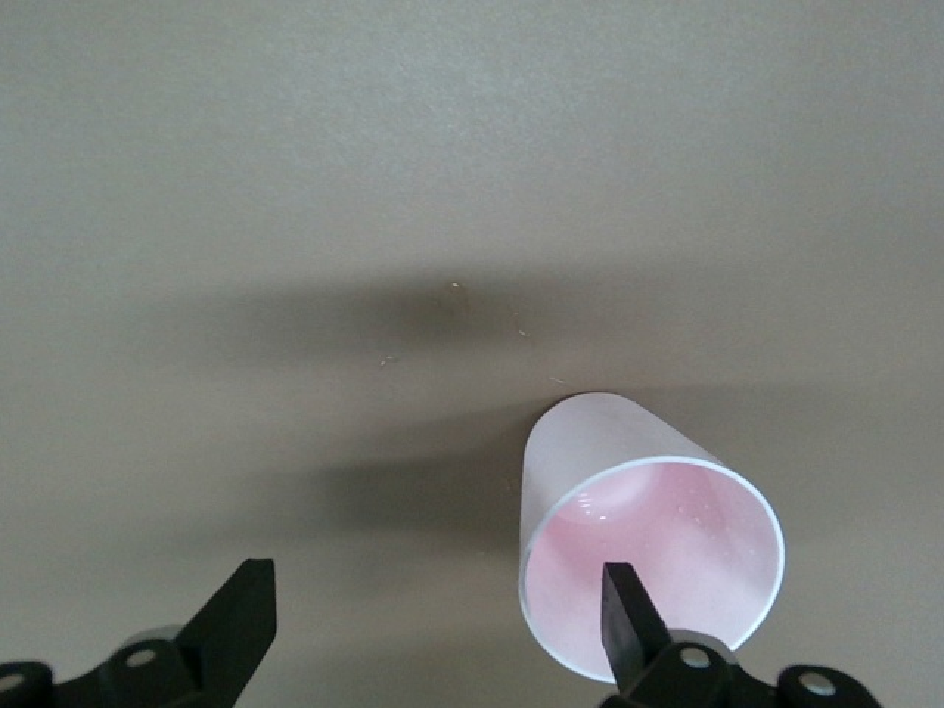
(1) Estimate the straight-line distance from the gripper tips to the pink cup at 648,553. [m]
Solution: Around 0.088 m
